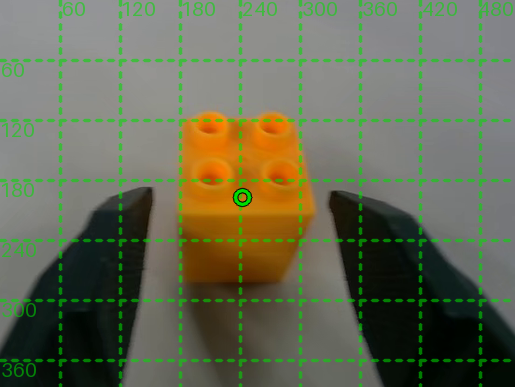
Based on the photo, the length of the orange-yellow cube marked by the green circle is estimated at 0.05 metres.
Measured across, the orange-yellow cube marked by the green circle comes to 0.03 metres.
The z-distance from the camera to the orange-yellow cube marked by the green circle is 0.09 metres.
